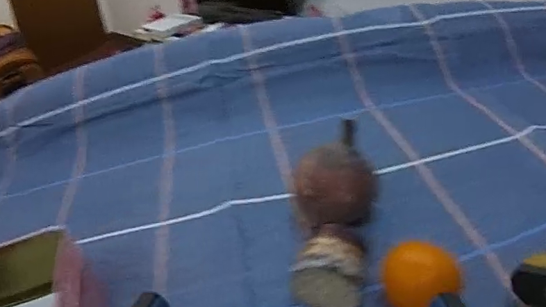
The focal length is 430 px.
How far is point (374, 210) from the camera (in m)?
0.257
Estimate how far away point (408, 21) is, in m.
0.396
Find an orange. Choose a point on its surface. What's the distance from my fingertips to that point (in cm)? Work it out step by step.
Where the fingertips would meet: pixel (296, 299), depth ≈ 13.1 cm
Orange: pixel (419, 270), depth ≈ 17.8 cm
Ahead = object depth − fingertip depth = 17.8 − 13.1 = 4.7 cm
Right of the fingertips ≈ 5.4 cm
Down from the fingertips ≈ 0.1 cm
Straight-line distance = √(ahead² + right² + down²) = √(4.7² + 5.4² + 0.1²) = 7.2 cm
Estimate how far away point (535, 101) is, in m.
0.338
